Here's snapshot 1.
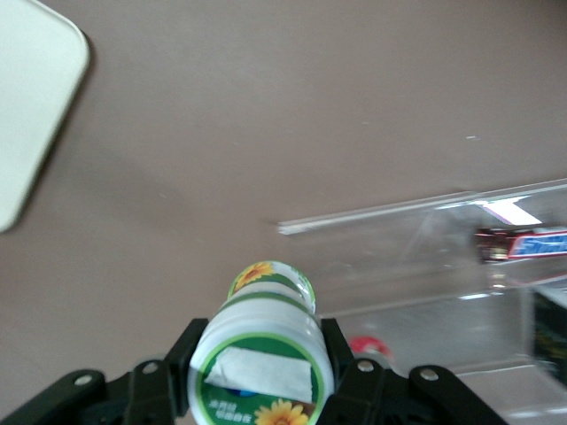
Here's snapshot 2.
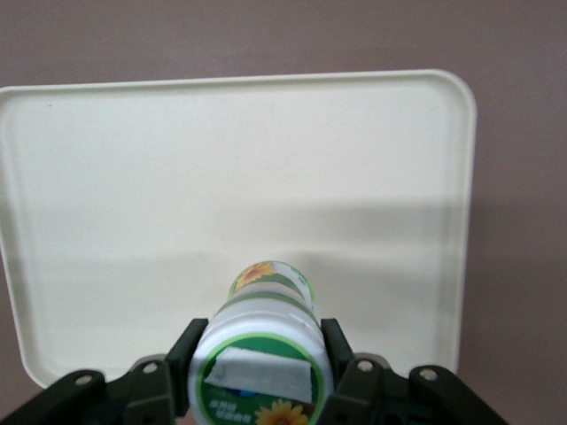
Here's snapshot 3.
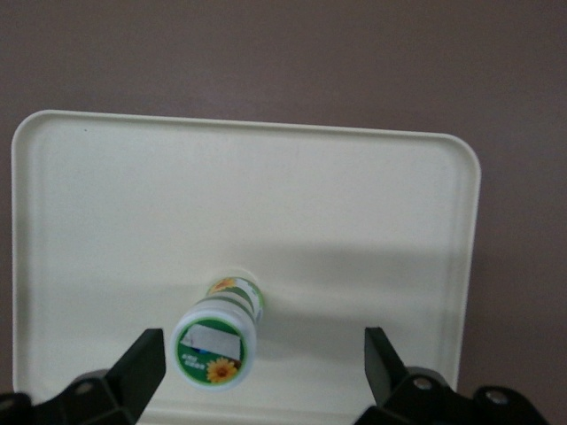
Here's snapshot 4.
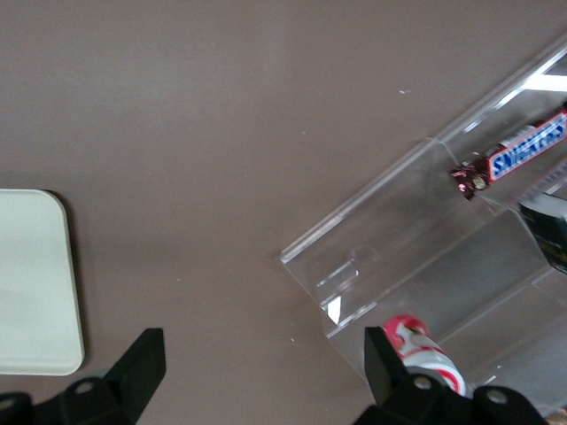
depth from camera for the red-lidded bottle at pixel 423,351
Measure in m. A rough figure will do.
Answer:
0.30
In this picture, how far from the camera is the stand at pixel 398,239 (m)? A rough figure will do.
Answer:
0.43
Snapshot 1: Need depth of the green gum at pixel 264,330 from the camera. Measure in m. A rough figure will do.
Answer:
0.12
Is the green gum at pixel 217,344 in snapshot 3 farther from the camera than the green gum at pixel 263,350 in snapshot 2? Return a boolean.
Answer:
True
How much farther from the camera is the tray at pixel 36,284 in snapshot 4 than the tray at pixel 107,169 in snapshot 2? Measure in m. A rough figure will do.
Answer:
0.18
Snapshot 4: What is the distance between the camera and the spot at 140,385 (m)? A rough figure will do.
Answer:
0.12
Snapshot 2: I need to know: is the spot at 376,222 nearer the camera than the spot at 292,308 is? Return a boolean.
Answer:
False
